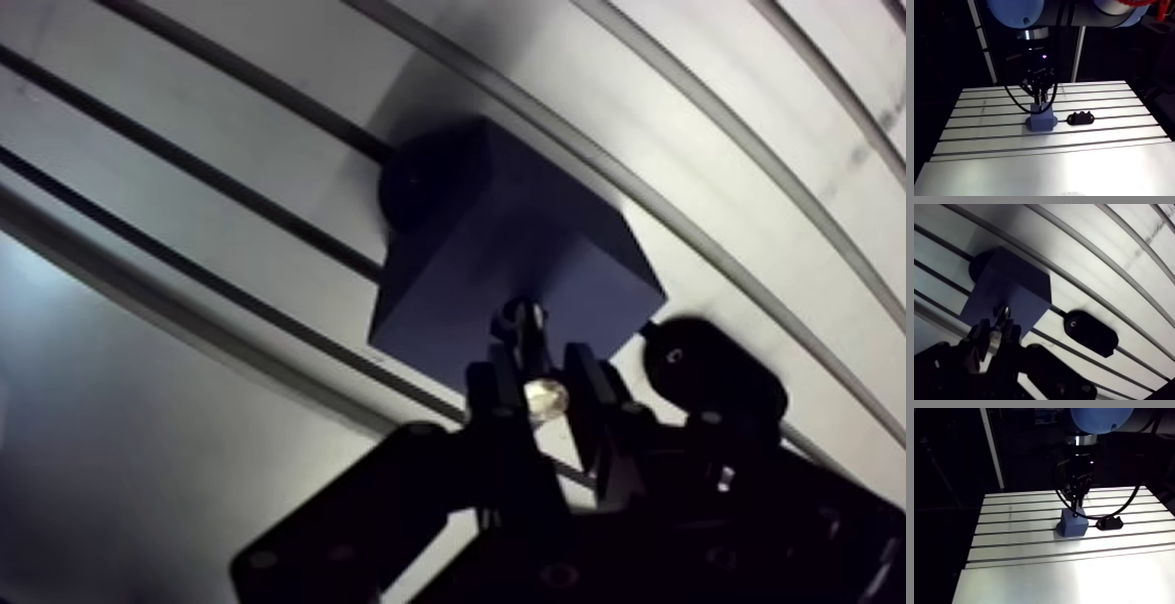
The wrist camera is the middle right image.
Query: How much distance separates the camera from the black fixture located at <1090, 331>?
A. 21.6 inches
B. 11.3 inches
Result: B. 11.3 inches
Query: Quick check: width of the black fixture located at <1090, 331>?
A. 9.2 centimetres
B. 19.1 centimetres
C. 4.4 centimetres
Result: C. 4.4 centimetres
